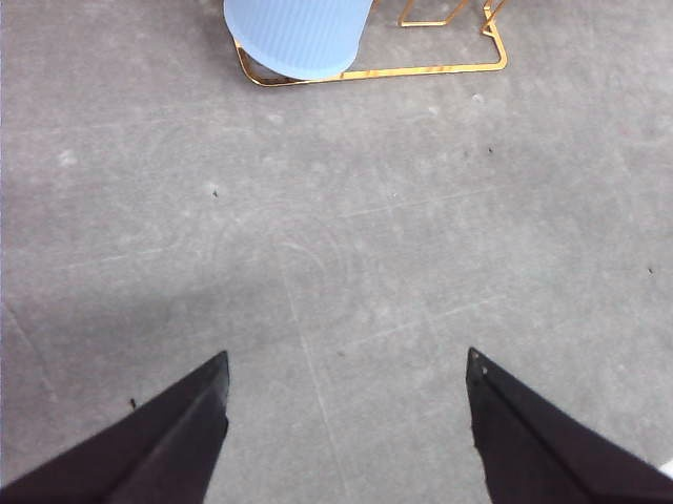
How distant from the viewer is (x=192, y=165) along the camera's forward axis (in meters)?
0.293

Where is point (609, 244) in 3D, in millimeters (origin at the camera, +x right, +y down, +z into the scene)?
(212, -6, 393)

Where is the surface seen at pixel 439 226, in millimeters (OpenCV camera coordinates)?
(64, -18, 341)

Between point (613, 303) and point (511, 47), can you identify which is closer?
point (613, 303)

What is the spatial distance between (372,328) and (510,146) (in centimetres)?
20.0

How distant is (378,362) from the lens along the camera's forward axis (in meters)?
0.293

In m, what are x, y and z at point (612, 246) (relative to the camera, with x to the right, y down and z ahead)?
(0.215, -0.004, 0.394)

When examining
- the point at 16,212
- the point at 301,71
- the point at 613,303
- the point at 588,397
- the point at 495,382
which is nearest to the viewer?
the point at 495,382

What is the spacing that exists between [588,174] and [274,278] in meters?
0.290

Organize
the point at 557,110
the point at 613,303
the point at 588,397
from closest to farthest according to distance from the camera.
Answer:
the point at 588,397 < the point at 613,303 < the point at 557,110

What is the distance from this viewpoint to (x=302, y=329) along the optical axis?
0.284 meters

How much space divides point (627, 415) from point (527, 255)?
0.132 m

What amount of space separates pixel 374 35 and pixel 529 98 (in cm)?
14.7

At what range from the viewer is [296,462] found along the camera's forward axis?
0.259 metres

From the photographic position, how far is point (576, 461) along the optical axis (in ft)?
0.255

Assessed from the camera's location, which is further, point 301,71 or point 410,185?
point 410,185

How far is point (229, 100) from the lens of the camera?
31.6cm

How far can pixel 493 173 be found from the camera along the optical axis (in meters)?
0.375

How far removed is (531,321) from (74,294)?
0.289 m

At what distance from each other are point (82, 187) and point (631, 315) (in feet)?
1.292

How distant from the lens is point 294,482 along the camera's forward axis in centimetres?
25.5

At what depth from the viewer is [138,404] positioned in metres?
0.242

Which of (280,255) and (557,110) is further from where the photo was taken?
(557,110)
